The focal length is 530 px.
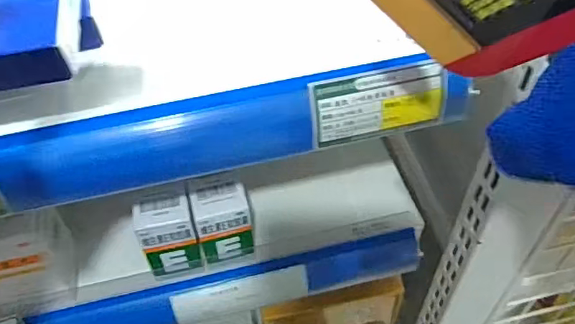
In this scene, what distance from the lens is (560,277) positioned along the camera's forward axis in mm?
474

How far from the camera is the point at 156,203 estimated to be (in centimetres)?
35.7

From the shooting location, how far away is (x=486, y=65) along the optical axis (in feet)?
0.69

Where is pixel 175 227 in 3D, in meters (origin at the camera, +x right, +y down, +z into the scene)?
(-0.076, 0.044, 0.354)

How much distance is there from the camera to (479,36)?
7.84 inches

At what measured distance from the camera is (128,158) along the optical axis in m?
0.27

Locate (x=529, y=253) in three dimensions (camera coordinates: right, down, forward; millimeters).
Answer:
(180, 69, 403)

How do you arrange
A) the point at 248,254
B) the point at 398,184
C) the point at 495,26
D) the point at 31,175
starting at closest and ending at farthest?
the point at 495,26 < the point at 31,175 < the point at 248,254 < the point at 398,184

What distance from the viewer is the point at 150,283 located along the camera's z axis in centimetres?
39.7

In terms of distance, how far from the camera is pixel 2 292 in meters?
0.35

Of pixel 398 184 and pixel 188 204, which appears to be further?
pixel 398 184

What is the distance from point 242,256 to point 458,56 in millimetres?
244

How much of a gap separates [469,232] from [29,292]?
0.31 meters

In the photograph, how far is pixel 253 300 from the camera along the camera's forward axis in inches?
16.01

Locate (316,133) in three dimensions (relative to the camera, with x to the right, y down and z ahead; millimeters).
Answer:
(15, -15, 277)

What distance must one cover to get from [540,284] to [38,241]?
16.09 inches

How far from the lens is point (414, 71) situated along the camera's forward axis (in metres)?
0.27

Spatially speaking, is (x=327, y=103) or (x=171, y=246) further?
(x=171, y=246)

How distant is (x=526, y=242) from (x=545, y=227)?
1.8 cm

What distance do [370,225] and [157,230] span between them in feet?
0.53

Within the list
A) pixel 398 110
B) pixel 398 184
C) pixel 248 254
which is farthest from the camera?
pixel 398 184

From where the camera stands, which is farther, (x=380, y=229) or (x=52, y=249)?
(x=380, y=229)

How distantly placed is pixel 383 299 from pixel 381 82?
32.0cm
